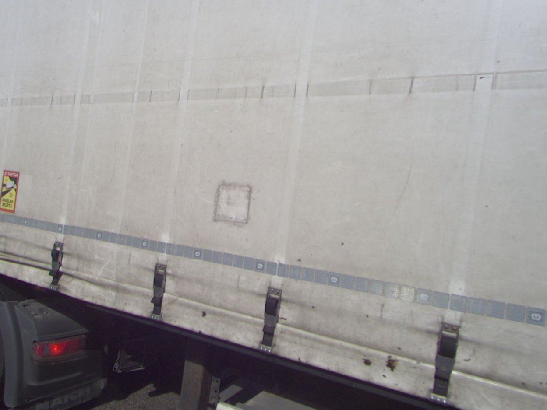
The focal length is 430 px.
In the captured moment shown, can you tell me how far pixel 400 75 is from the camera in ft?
5.22

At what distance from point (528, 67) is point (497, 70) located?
81 mm

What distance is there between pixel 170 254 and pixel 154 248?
85 millimetres

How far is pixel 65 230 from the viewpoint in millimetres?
2655

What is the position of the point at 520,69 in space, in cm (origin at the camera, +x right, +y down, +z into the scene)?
(74, -39, 145)

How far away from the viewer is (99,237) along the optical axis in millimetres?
2222

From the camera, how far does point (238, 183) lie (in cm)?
198

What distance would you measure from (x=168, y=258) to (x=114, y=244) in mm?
304

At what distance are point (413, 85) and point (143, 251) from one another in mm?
1410

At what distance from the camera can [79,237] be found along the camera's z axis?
2.30 m

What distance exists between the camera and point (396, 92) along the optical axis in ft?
5.69

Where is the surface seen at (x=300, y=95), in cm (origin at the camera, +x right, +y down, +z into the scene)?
(10, -44, 185)

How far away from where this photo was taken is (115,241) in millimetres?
2124

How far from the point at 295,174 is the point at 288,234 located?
252mm

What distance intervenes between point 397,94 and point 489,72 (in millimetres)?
279

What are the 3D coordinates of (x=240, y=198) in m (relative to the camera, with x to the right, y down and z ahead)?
(-0.16, -0.03, 1.97)

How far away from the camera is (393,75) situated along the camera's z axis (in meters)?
1.60

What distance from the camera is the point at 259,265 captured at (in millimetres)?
2046
